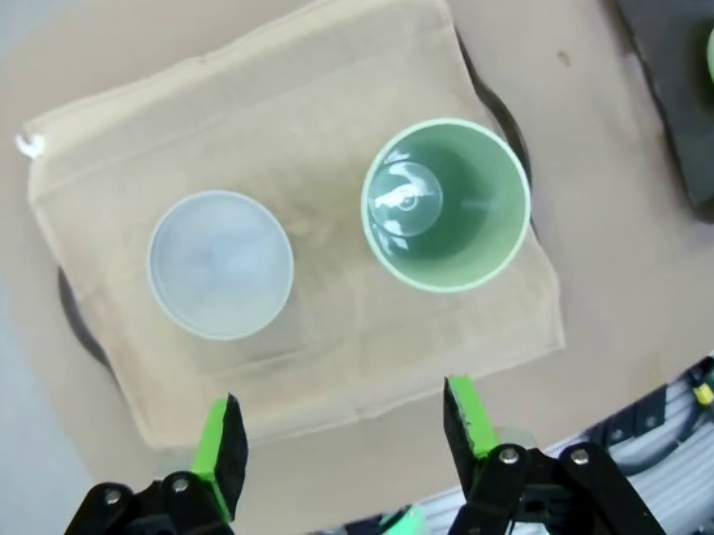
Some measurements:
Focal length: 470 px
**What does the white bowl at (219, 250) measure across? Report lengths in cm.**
12.2 cm.

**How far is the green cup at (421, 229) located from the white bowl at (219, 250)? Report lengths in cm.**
16.4 cm.

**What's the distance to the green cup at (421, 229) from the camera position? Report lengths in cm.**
36.9 cm.

